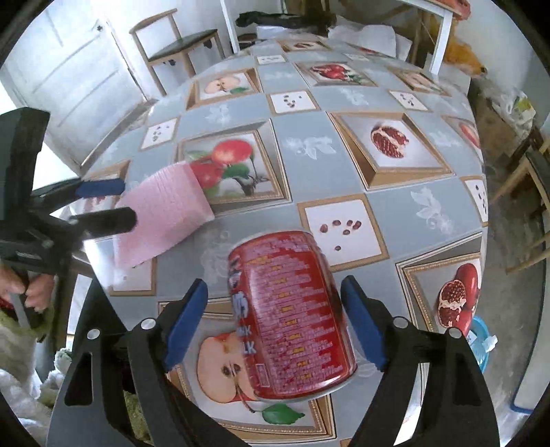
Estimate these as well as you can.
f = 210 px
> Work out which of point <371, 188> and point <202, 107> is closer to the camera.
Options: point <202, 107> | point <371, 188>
point <371, 188>
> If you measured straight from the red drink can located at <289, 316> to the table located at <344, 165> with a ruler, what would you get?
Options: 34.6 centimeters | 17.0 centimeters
17.0 centimeters
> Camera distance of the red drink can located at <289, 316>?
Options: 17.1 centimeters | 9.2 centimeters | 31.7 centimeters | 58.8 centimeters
9.2 centimeters
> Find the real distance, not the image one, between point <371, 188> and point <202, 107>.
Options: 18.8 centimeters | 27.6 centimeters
27.6 centimeters
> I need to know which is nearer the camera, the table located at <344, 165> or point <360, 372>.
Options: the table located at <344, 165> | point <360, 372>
point <360, 372>
